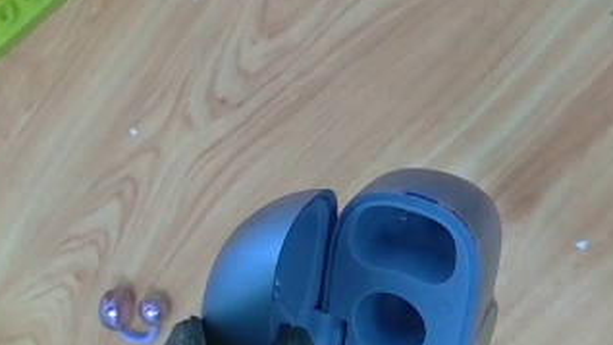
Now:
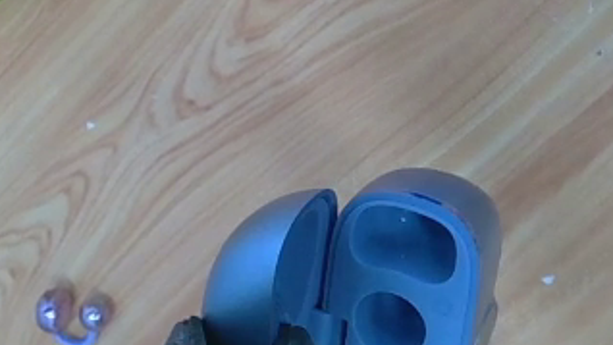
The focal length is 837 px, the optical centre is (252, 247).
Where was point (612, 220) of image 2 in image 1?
out of view
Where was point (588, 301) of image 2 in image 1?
out of view
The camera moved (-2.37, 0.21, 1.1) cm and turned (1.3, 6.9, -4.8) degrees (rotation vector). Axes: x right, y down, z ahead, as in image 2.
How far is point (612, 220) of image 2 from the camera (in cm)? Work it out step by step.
Match in image 1: out of view, so can't triangulate
Depth ≈ 27.1 cm
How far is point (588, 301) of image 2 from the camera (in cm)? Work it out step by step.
Match in image 1: out of view, so can't triangulate
Depth ≈ 27.6 cm
